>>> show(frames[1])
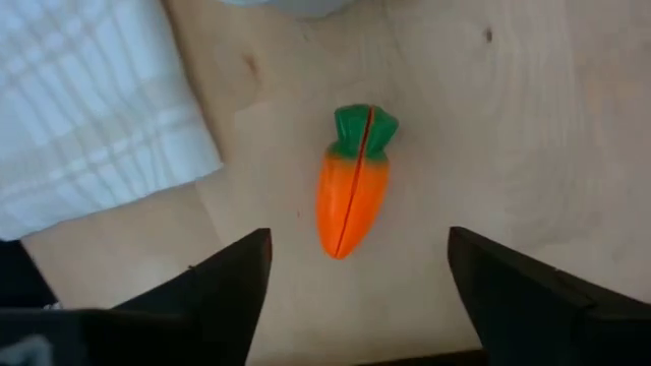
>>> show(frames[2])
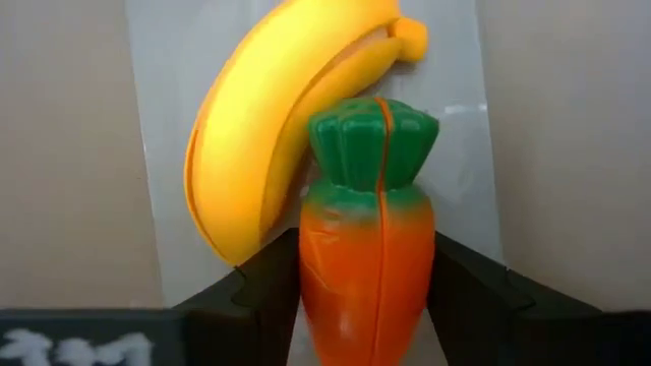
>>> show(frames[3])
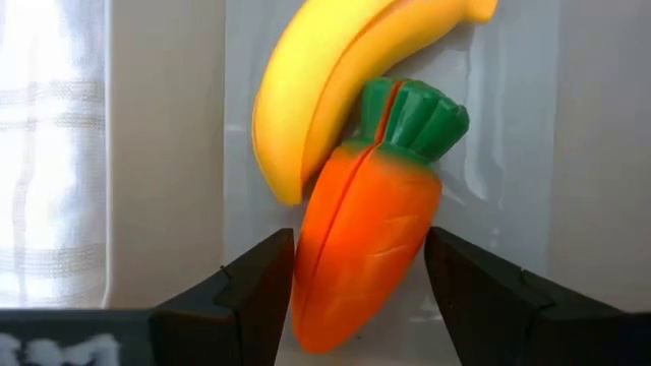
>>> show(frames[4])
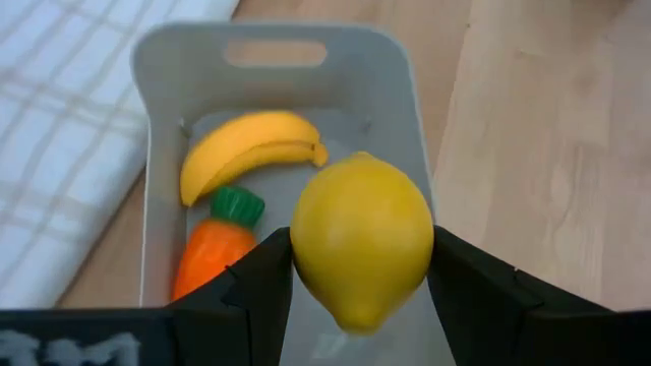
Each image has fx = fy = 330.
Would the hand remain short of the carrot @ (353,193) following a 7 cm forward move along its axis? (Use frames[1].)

no

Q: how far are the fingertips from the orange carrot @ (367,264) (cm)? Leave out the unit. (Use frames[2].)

3.4

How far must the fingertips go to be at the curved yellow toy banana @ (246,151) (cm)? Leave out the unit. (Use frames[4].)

11.0

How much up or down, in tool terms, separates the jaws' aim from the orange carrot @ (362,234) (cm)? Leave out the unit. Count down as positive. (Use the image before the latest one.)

-1.3

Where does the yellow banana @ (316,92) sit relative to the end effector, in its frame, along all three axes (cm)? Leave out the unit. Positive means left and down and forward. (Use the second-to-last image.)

(1.4, -4.8, 0.2)

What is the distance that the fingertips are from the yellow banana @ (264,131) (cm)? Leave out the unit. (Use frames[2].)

4.8

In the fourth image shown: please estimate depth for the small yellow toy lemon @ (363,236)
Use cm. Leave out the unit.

8.1

